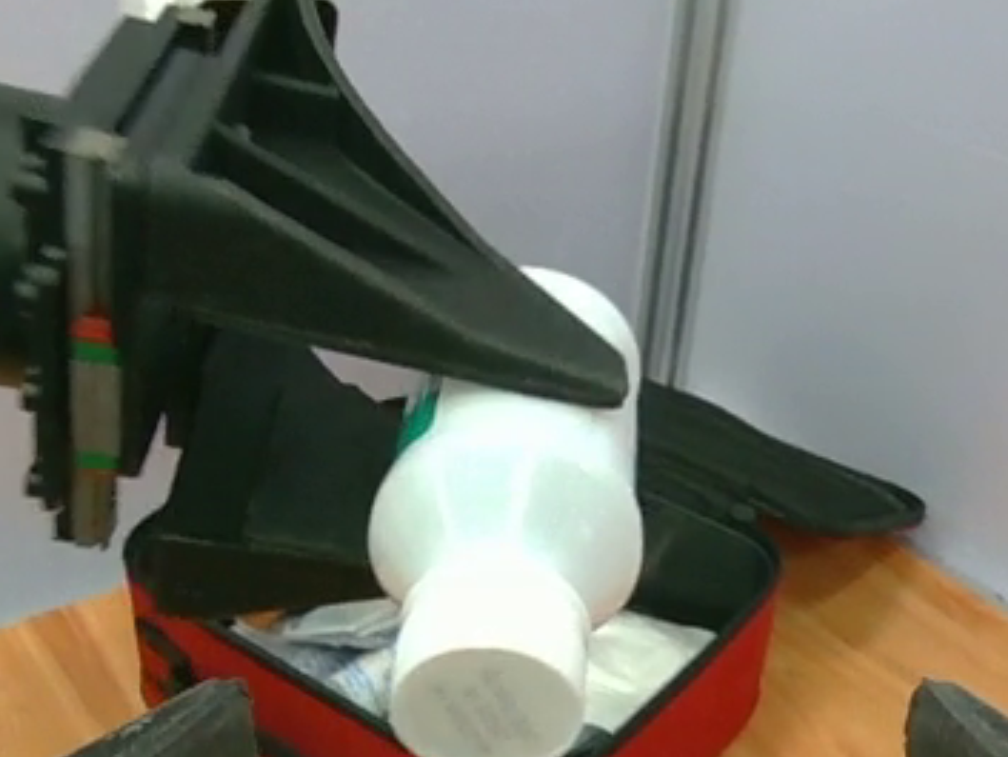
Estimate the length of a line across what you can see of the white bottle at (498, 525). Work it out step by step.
Actual span: about 4.5 cm
Edges: (369, 525), (641, 525)
Span in the image = 641 - 369 = 272 px
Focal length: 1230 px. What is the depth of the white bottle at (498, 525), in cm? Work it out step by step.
Depth = focal length * actual span / span in the image = 1230 * 4.5 / 272 = 20.3 cm
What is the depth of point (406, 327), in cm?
19.9
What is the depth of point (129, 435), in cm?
21.0
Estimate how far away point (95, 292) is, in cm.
19.2
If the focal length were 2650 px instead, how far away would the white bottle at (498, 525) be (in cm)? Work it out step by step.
Depth = focal length * actual span / span in the image = 2650 * 4.5 / 272 = 43.8 cm
